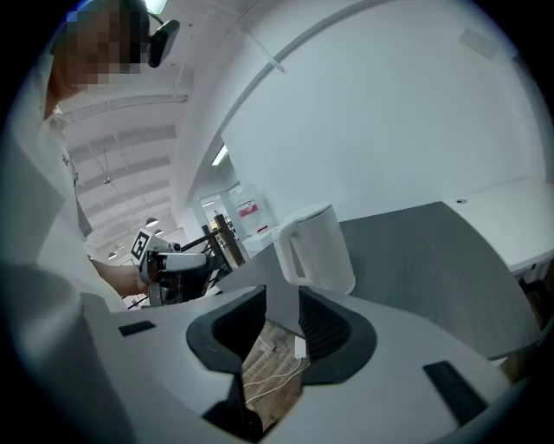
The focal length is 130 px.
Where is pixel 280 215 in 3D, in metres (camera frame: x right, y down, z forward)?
(0.018, -0.032, 1.273)

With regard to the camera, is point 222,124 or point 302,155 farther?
point 222,124

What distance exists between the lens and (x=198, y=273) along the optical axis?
210 millimetres

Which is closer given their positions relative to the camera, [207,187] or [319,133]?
[319,133]

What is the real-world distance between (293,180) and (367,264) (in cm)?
81.0

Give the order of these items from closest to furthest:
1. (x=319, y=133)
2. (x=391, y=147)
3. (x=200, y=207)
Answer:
(x=391, y=147) → (x=319, y=133) → (x=200, y=207)

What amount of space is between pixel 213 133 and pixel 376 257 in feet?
6.333

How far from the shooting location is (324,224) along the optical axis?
0.284 meters

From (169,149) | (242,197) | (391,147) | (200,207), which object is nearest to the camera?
(391,147)

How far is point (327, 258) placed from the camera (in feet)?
0.950

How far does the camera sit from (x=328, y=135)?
72.5cm

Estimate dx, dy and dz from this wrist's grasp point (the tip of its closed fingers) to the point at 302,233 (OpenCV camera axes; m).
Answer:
(0.060, -0.020, 0.175)

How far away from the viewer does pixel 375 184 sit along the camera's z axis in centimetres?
67.2

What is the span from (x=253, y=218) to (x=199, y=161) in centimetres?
160.3

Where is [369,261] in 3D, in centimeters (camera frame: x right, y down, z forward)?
(31.9, 15.0, 39.3)

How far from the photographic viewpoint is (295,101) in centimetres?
73.6

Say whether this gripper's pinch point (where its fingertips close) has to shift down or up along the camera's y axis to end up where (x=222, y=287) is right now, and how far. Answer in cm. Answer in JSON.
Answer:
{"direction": "down", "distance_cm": 32.1}

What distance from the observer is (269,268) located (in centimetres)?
66.9

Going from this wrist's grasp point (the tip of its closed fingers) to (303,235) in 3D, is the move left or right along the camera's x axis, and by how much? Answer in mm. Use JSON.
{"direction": "right", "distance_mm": 62}

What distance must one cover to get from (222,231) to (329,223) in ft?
7.971

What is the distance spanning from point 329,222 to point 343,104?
0.796 metres

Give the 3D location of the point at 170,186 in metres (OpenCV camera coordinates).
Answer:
(-4.254, -1.255, 4.214)

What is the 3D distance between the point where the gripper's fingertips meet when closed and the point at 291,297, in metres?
0.357

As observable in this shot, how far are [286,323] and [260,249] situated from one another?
2.581 feet

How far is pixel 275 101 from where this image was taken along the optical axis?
2.688ft

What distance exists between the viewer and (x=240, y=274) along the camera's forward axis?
2.379ft

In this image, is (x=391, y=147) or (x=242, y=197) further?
(x=242, y=197)
